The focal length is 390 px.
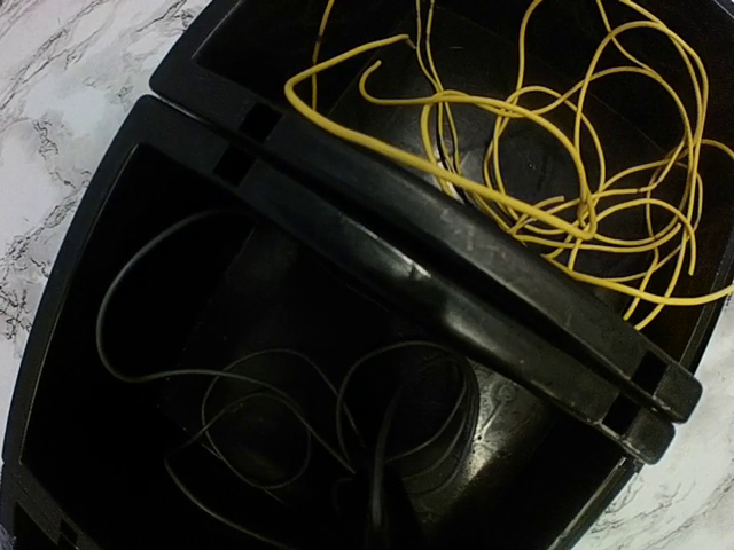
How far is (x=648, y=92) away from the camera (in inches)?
4.25

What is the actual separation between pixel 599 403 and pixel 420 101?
0.284 feet

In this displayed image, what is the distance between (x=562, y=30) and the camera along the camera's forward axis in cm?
10.7

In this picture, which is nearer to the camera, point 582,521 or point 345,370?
point 582,521

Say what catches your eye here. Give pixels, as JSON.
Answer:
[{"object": "black cable", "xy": [229, 384]}, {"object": "yellow cable", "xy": [572, 173]}]

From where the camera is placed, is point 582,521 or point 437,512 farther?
point 437,512

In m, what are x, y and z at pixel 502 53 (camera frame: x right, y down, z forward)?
(0.054, -0.096, 0.137)

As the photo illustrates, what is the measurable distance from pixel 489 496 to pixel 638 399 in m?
0.100

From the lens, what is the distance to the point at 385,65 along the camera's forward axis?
0.140 meters

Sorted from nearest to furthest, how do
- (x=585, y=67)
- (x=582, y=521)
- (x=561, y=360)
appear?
(x=561, y=360) < (x=582, y=521) < (x=585, y=67)

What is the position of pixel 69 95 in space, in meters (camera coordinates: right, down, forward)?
(-0.182, -0.112, 0.163)

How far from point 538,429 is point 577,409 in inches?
3.44

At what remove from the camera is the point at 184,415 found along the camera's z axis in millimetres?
145

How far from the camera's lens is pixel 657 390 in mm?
60

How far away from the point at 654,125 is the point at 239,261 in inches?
7.05

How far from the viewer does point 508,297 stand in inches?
2.47

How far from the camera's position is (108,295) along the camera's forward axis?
0.085 metres

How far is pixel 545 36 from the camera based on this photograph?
116 mm
